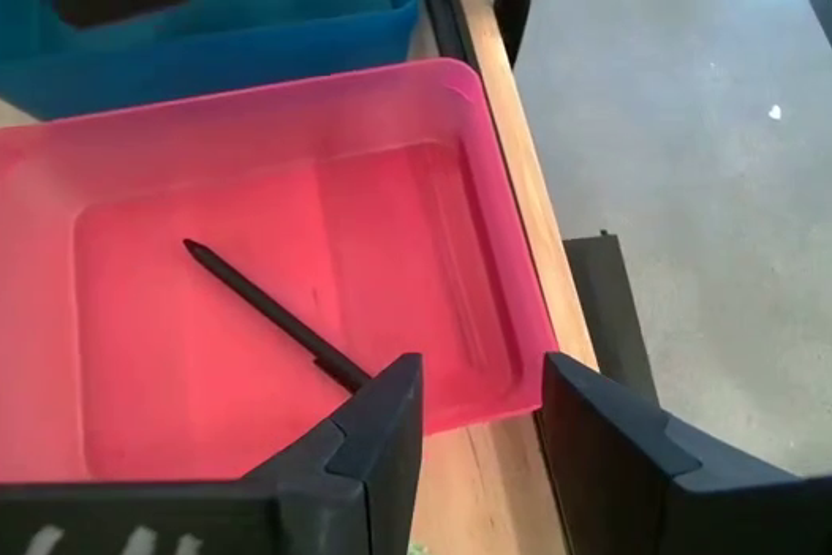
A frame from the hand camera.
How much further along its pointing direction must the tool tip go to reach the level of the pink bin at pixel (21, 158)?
Approx. 16.9 cm.
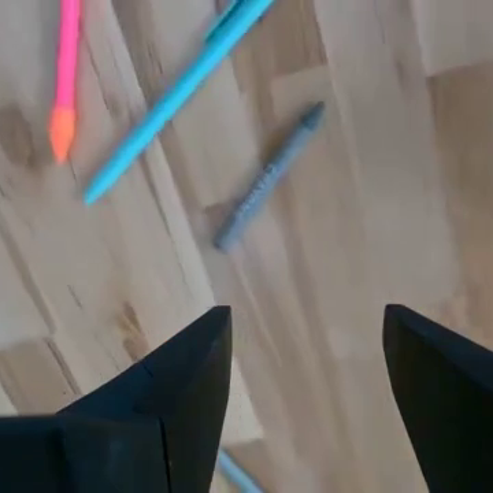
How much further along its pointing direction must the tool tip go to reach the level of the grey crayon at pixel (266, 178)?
Approx. 12.6 cm.
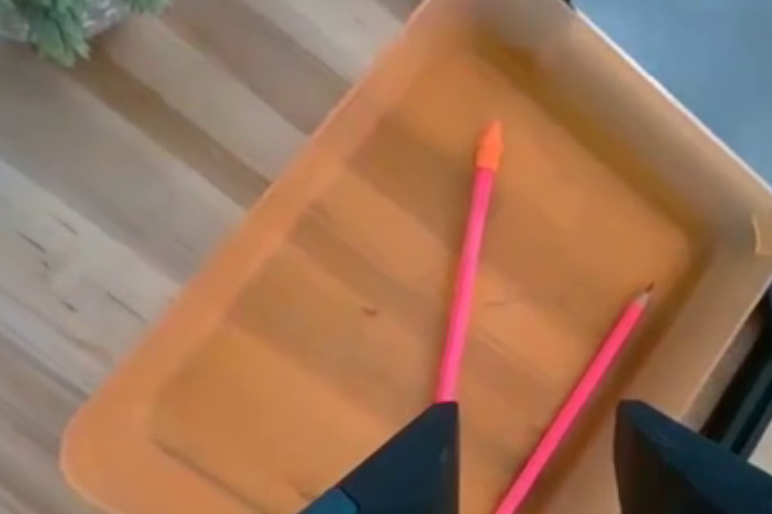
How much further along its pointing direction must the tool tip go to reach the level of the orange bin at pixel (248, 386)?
Approx. 17.1 cm.
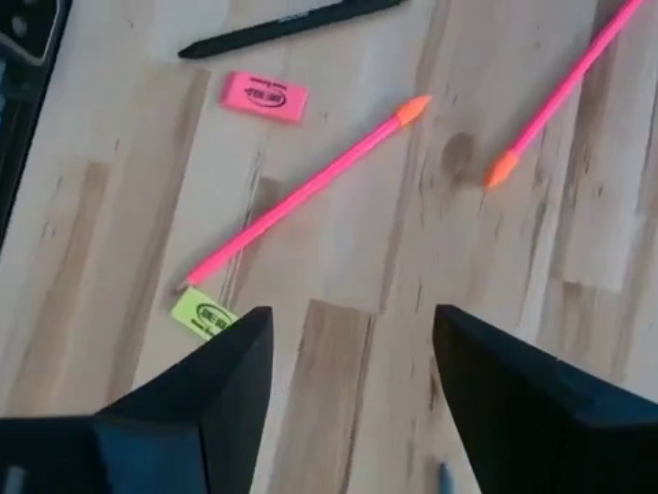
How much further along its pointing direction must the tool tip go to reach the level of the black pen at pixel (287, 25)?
Approx. 19.9 cm.
